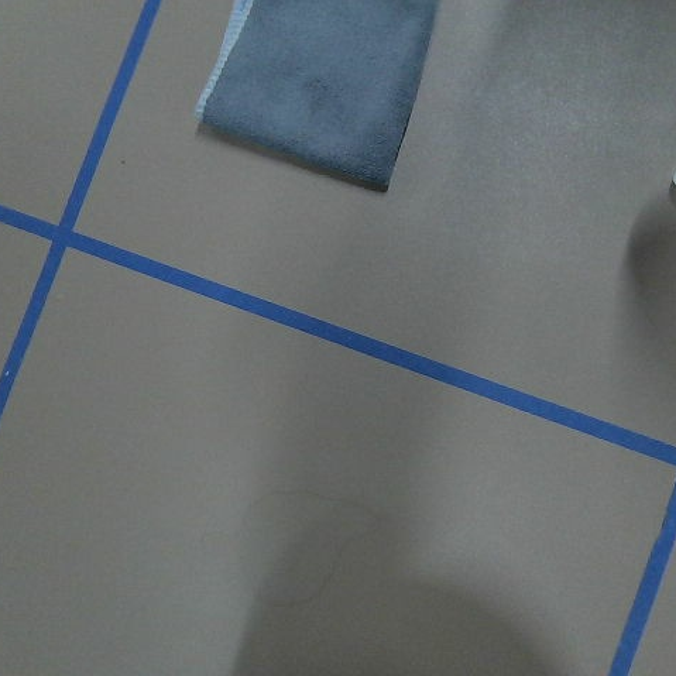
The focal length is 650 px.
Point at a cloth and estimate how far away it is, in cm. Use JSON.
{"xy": [314, 85], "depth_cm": 39.0}
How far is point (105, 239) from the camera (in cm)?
40.8
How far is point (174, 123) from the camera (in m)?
0.407
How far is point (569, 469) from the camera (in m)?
0.369
